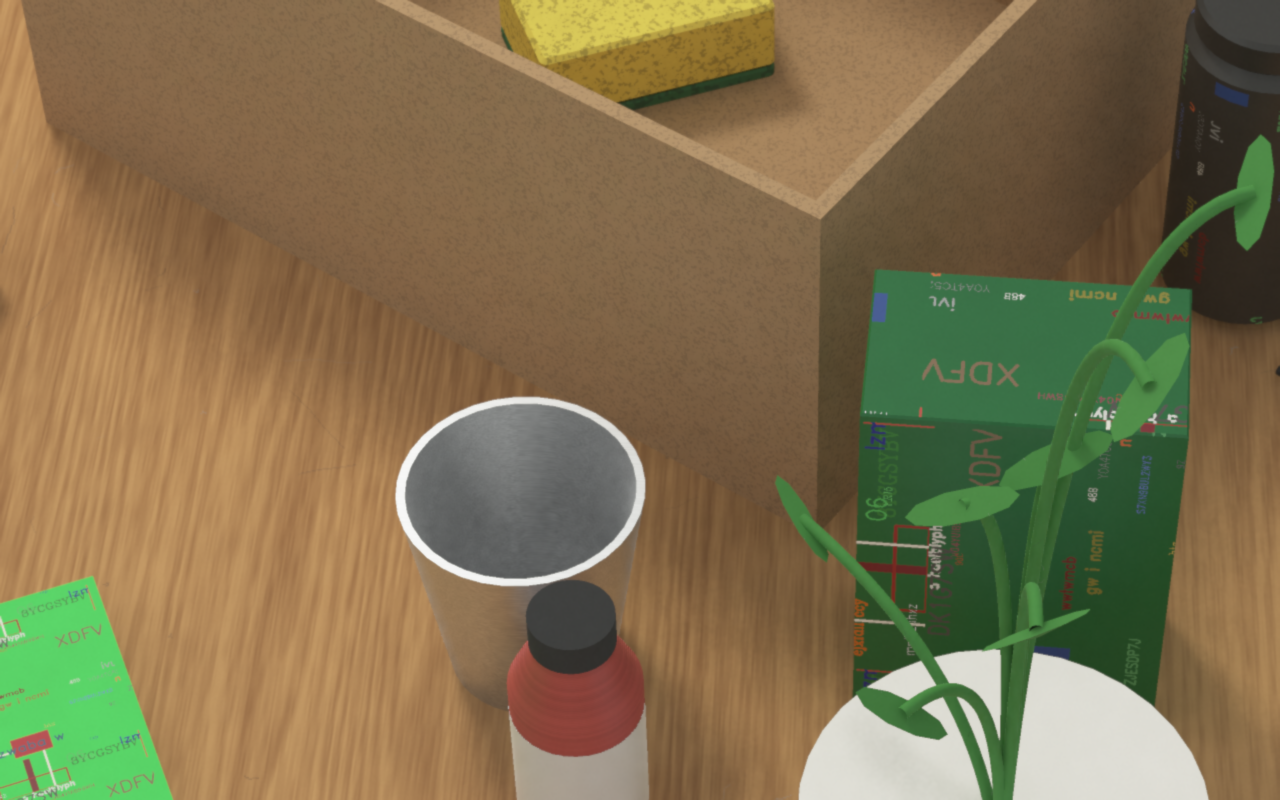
camera to the cup at column 516, row 522 distance pls
(in metres)
1.33 m
camera to pixel column 632, row 101 distance pls
(in metres)
1.52 m
camera to pixel column 804, row 142 distance pls
(in metres)
1.51 m
camera to the bottle at column 577, row 701 distance pls
(in metres)
1.20 m
camera to the box at column 975, row 418 distance pls
(in metres)
1.18 m
camera to pixel column 372, row 351 distance pls
(in metres)
1.44 m
